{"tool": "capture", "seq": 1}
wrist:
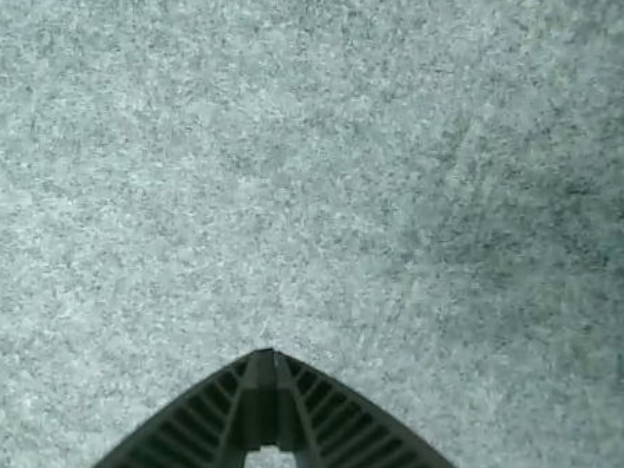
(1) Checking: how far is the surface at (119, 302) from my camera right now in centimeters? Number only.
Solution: 22.7
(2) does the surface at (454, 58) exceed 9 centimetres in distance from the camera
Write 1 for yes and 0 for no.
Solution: 1
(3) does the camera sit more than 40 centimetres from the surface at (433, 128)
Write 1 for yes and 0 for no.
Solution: 0
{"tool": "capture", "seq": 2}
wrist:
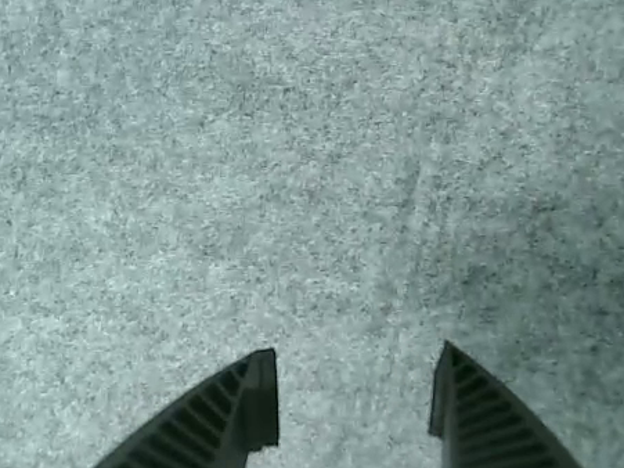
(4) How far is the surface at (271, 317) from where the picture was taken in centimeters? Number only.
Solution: 20.8
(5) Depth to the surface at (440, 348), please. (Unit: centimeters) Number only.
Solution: 19.8
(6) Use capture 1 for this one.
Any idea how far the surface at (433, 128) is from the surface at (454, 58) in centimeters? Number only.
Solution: 2.4
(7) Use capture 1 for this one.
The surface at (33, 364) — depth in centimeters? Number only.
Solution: 23.0
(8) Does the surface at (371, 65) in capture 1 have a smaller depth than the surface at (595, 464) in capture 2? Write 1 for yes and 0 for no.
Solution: 0
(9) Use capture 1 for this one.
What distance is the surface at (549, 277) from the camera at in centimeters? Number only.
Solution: 21.3
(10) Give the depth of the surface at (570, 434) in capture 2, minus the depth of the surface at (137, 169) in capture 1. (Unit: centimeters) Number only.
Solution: -3.5
